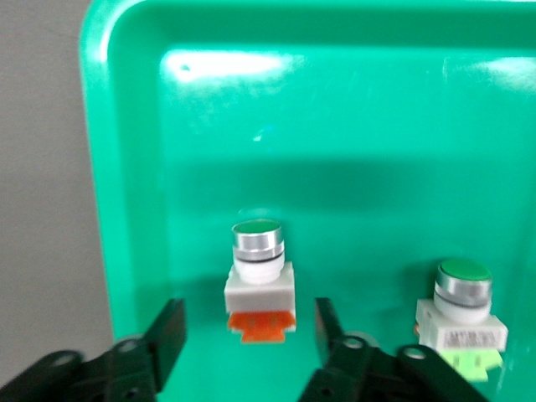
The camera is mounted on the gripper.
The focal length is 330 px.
**Question:** camera to the green button at (461, 268) distance pls
Use millimetres. Answer in a sentence.
**Answer:** The green button at (461, 268) lies at roughly 181 mm from the camera.

**Question:** camera to the green tray at (371, 126) distance pls
Use millimetres. Answer in a sentence.
**Answer:** The green tray at (371, 126) lies at roughly 171 mm from the camera.

**Question:** Gripper aimed at the green tray at (371, 126), within 50 mm?
**Answer:** No

**Question:** Please report the left/right offset of the green button at (461, 268) from the gripper. Use millimetres. Answer in a sentence.
**Answer:** Centering the tool tip on the green button at (461, 268) calls for a sideways translation of 117 mm right.

**Question:** Along the gripper frame's vertical axis, how far is the green button at (461, 268) from where the gripper points? Use millimetres. Answer in a sentence.
**Answer:** Measured in the wrist cam image, the green button at (461, 268)'s vertical distance from the end effector's aim line is 25 mm up.

